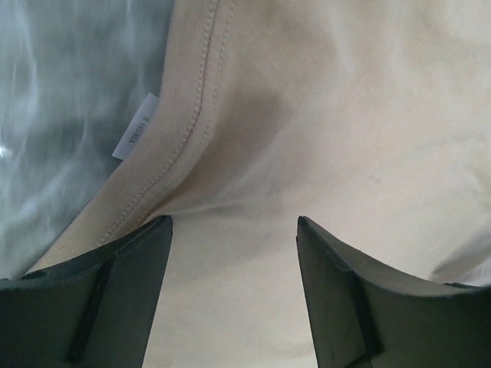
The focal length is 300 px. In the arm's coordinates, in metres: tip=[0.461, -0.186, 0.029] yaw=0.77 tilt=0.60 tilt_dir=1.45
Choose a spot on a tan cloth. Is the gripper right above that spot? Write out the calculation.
Tan cloth: pixel (340, 113)
Going straight down, the gripper lands at: (220, 206)
Error right in the image ≈ 0.075 m
Error up in the image ≈ 0.041 m
Image right, in the arm's axes = (cos(yaw), sin(yaw)) = (cos(0.77), sin(0.77)) = (0.718, 0.696)
Image up, in the arm's axes = (-sin(yaw), cos(yaw)) = (-0.696, 0.718)
Move = error right · image right + error up · image up = 0.075 · (0.718, 0.696) + 0.041 · (-0.696, 0.718) = (0.025, 0.082) m
Goal = tip + move = (0.461, -0.186) + (0.025, 0.082) = (0.486, -0.104) m
Length of the move = √(0.025² + 0.082²) = 0.086 m
Lined up (within 0.02 m)? 0.086 ≥ 0.02, so no
